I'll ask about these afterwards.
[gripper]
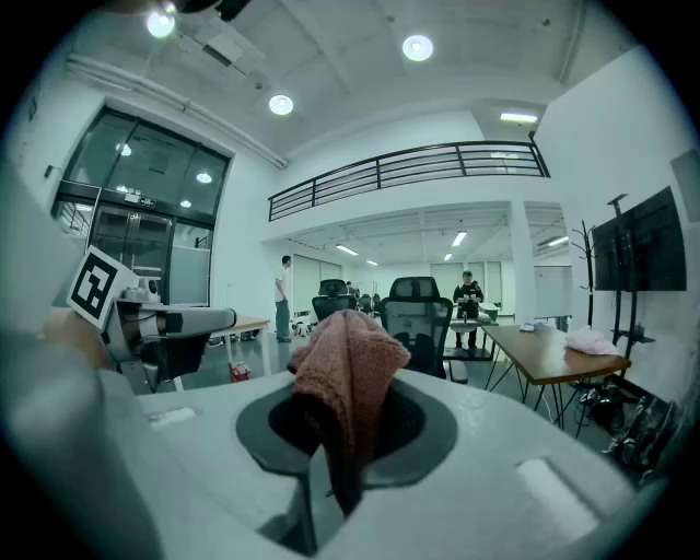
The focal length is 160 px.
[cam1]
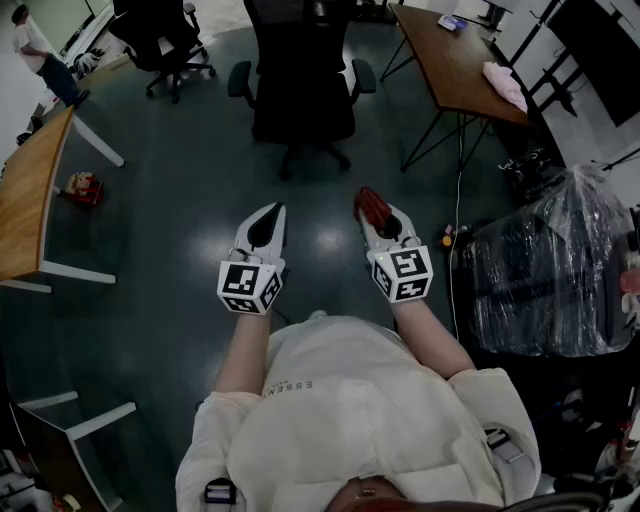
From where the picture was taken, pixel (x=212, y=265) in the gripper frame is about 2.9 metres away.
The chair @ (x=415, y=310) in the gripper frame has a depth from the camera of 1.1 metres.
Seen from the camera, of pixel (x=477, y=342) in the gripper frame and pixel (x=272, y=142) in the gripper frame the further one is pixel (x=272, y=142) in the gripper frame.
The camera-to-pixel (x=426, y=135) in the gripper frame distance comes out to 2.4 metres.
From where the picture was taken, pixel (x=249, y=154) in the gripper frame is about 3.2 metres away.
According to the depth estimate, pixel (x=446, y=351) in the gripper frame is 2.3 metres from the camera.
